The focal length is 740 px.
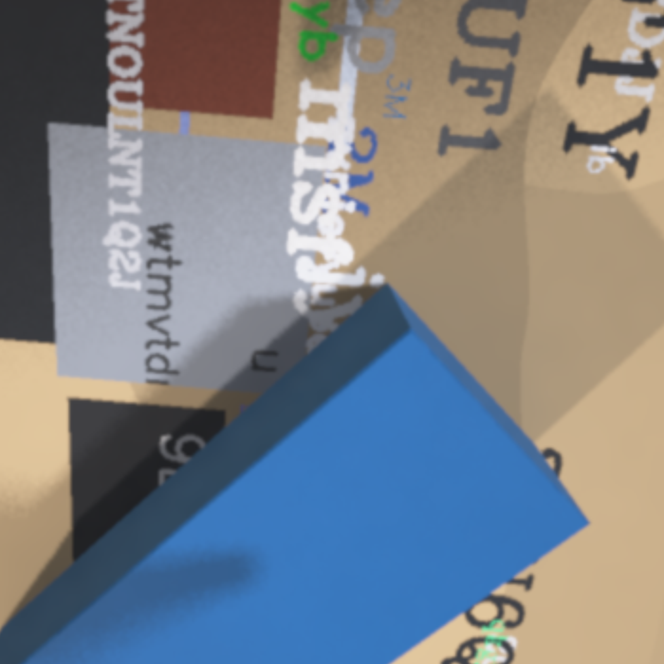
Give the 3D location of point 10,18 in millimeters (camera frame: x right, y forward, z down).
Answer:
(-51, 120, -50)

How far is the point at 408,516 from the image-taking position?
114 mm

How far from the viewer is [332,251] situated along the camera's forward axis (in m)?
0.133

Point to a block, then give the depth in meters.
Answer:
(264, 579), 0.116 meters

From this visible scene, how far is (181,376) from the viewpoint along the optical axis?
13.8cm

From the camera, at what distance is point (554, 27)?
0.125 m

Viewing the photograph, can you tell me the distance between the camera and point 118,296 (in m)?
0.133

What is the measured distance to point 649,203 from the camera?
0.133 m

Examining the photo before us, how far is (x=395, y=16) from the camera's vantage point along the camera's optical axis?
12.3 centimetres

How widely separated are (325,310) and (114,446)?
0.049 meters

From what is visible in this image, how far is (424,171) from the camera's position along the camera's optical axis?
0.130 m

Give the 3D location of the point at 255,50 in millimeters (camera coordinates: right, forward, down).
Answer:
(-13, 123, -45)
